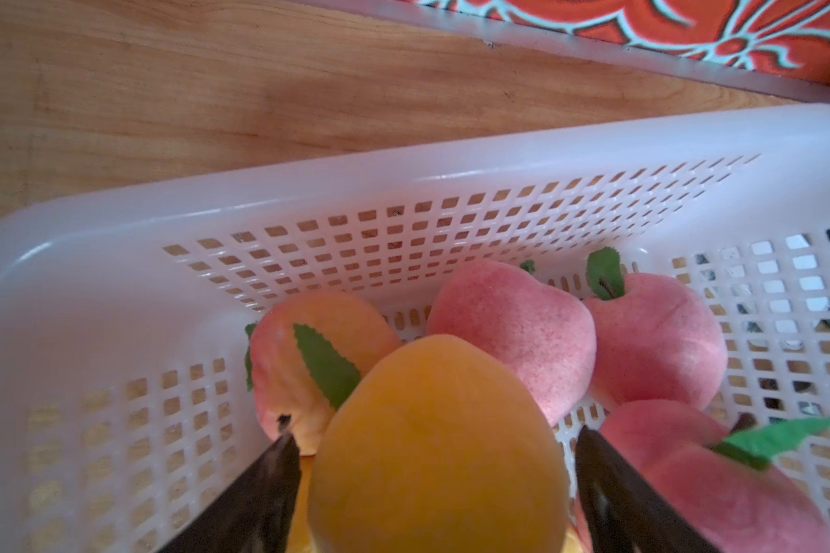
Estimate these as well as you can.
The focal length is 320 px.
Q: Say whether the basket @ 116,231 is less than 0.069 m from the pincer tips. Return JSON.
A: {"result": false}
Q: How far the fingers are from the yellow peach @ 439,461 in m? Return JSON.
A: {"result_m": 0.03}
